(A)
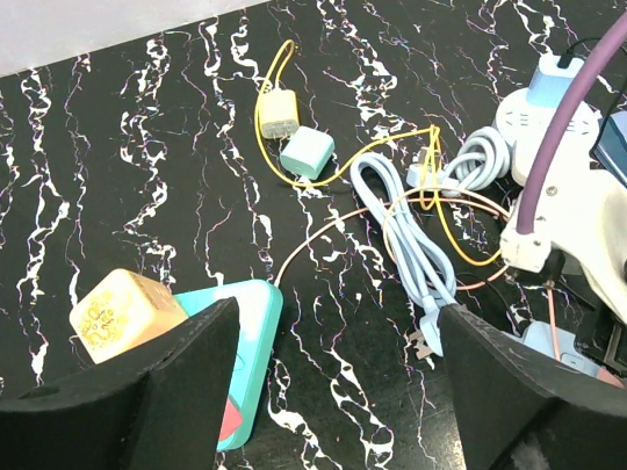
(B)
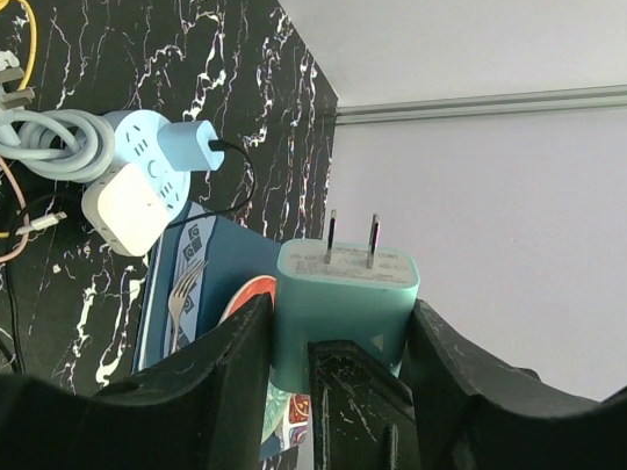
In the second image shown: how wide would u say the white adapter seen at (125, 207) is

Roughly 6.5 centimetres.

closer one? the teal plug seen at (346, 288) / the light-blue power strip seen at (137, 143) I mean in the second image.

The teal plug is closer.

